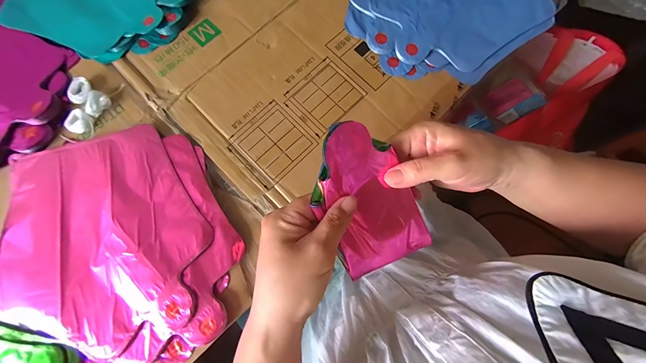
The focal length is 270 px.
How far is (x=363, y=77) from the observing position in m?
0.35

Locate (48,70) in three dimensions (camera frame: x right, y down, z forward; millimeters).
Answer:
(-351, -142, 351)

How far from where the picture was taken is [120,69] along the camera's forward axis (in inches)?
14.06

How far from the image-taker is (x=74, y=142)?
331 mm

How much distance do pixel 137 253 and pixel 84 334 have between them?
9.2 cm

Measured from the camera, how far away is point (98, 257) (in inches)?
11.47

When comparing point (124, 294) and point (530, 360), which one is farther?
point (124, 294)

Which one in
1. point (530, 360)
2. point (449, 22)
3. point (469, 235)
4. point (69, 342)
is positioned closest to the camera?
point (530, 360)

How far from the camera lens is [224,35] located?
1.183 feet

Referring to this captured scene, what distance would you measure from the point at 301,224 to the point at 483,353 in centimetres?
15.2

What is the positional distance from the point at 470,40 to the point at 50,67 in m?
0.54

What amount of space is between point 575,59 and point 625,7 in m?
1.09

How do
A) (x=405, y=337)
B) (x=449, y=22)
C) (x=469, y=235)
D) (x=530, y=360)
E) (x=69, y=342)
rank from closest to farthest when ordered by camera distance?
(x=530, y=360) < (x=405, y=337) < (x=69, y=342) < (x=449, y=22) < (x=469, y=235)

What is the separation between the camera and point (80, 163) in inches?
12.49

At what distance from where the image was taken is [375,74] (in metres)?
0.35

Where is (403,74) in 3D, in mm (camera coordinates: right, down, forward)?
(102, -136, 348)

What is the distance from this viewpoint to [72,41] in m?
0.36

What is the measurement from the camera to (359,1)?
1.190ft

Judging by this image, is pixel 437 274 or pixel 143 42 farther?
pixel 143 42

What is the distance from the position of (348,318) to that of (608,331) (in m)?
0.23

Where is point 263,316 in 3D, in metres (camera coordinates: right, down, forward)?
(-0.043, 0.097, 0.197)

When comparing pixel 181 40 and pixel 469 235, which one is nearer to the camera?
pixel 181 40

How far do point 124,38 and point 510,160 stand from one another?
468mm
